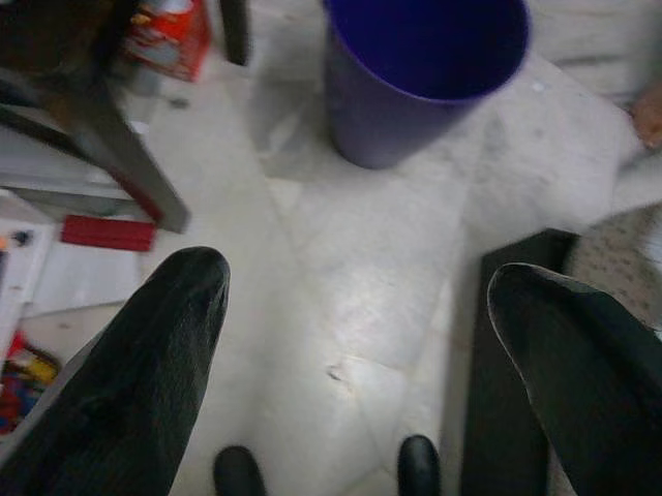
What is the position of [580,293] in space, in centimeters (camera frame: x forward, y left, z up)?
(7.7, -4.6, -0.8)

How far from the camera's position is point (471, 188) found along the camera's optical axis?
0.827m

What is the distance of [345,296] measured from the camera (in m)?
0.734

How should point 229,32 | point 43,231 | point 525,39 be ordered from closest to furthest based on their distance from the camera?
point 525,39, point 43,231, point 229,32

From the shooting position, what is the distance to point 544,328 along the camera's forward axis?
0.264 ft

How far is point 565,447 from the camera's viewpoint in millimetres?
74

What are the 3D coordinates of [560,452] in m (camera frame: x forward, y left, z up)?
(0.075, -0.041, -0.037)

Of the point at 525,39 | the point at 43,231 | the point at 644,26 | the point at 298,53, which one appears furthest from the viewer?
the point at 644,26

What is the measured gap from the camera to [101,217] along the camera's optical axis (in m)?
0.670

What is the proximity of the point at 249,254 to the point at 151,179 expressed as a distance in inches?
9.47

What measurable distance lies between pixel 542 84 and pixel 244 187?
68.2 centimetres

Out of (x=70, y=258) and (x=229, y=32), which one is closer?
(x=70, y=258)

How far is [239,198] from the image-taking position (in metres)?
0.741

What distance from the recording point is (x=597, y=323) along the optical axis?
0.227 ft

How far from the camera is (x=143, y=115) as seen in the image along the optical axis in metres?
0.741

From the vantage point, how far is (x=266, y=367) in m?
0.684

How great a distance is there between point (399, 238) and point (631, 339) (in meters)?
0.715

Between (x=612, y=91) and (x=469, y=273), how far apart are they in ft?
1.864

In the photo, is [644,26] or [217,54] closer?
[217,54]

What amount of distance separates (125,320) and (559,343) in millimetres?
75

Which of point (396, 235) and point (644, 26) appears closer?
point (396, 235)

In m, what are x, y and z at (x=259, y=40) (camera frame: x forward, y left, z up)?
(0.822, 0.145, 0.408)

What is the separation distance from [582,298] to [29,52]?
36.3 centimetres
